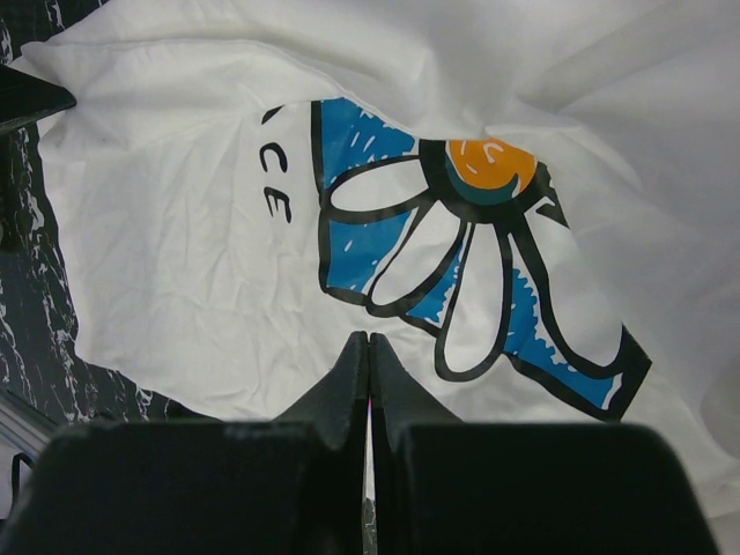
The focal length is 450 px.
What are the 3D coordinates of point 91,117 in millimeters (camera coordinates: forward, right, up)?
(356, -225, 131)

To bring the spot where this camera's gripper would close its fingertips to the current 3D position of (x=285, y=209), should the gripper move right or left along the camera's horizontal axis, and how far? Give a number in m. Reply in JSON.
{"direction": "left", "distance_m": 0.055}

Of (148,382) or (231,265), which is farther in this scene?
(148,382)

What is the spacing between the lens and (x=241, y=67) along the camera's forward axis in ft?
0.884

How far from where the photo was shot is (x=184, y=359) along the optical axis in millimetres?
388

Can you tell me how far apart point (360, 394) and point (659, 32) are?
0.593 feet

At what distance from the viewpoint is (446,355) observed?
25.4cm

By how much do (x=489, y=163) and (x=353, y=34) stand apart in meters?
0.095

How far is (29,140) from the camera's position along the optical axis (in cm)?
42.0

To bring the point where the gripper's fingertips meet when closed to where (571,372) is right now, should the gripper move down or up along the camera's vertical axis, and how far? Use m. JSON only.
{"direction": "down", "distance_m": 0.024}

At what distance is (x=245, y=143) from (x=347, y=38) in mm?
98

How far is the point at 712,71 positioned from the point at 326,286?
0.695ft

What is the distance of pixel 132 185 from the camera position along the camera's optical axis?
35.7 cm

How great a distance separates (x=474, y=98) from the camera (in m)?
0.189

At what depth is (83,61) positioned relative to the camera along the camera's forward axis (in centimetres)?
34.2

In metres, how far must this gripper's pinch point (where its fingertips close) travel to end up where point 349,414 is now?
0.068

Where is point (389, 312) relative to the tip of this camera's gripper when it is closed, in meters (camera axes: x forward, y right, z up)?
(0.118, 0.010, 0.002)

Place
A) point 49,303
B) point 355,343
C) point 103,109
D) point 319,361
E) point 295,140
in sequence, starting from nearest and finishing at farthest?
1. point 355,343
2. point 295,140
3. point 319,361
4. point 103,109
5. point 49,303

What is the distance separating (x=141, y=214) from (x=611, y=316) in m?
0.340

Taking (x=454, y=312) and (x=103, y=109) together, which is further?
(x=103, y=109)

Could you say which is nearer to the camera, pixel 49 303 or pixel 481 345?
pixel 481 345

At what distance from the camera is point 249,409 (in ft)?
1.187

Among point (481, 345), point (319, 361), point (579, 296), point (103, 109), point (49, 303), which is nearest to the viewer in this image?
point (579, 296)

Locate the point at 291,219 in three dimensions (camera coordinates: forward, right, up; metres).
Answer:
(0.285, -0.052, 0.040)

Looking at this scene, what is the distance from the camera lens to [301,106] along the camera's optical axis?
26.0 cm

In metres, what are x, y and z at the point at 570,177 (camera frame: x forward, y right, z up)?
(0.184, 0.080, 0.043)
